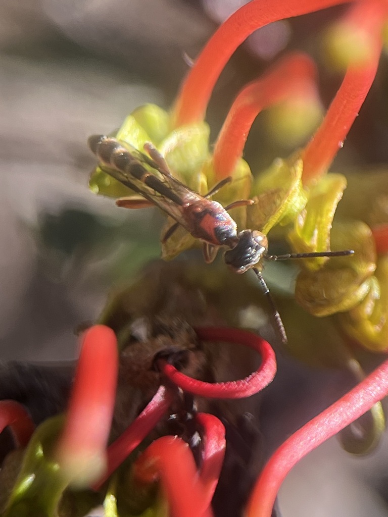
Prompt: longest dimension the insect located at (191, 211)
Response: 1.3 cm.

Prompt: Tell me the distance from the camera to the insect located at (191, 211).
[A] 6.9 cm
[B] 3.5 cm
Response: [B] 3.5 cm

